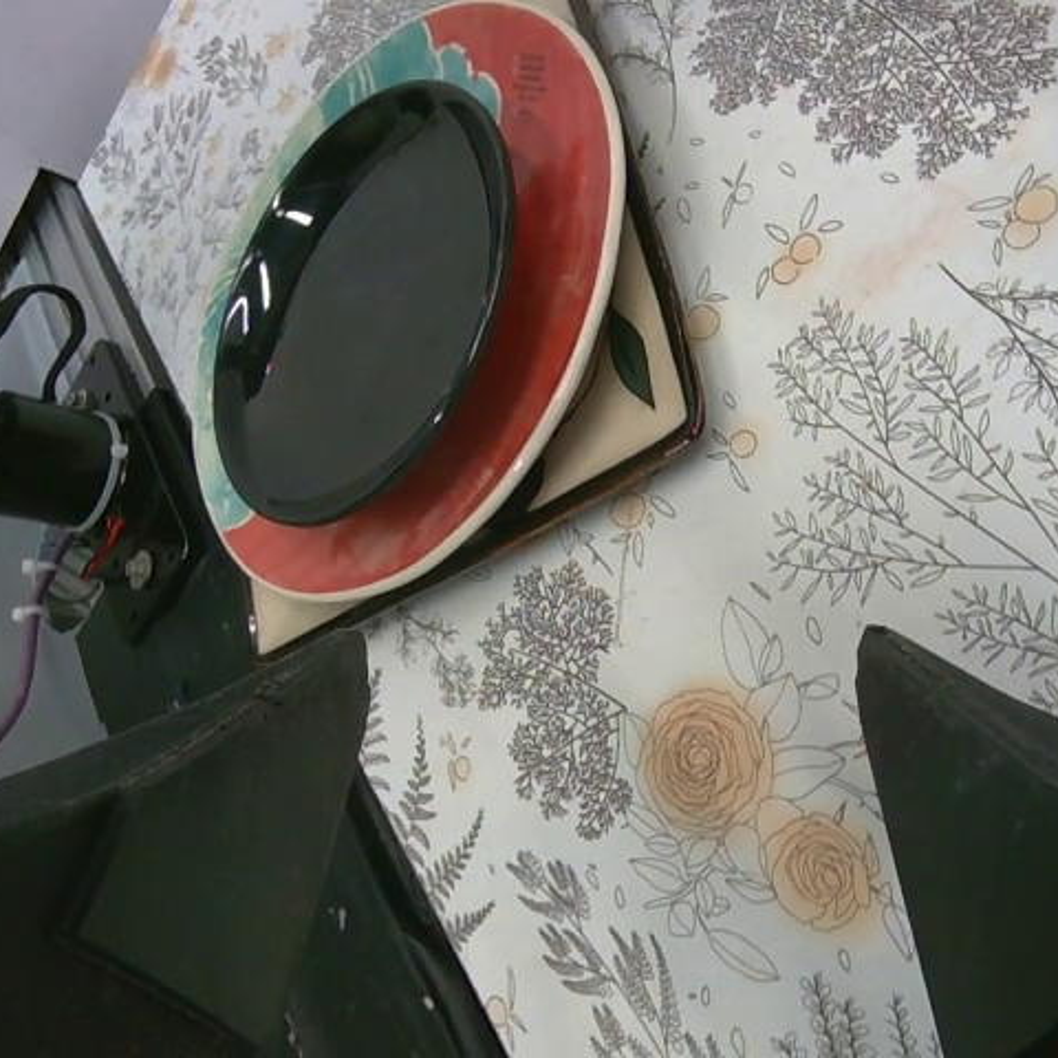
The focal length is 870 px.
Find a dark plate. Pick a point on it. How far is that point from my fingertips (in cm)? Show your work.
Where the fingertips would meet: pixel (612, 650), depth ≈ 14.9 cm
Dark plate: pixel (362, 298), depth ≈ 29.4 cm
Ahead = object depth - fingertip depth = 29.4 - 14.9 = 14.5 cm
Right of the fingertips ≈ -8.6 cm
Down from the fingertips ≈ -10.1 cm
Straight-line distance = √(ahead² + right² + down²) = √(14.5² + (-8.6)² + (-10.1)²) = 19.7 cm
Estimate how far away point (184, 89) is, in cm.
52.4
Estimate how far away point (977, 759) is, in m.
0.098
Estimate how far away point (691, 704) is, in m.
0.240
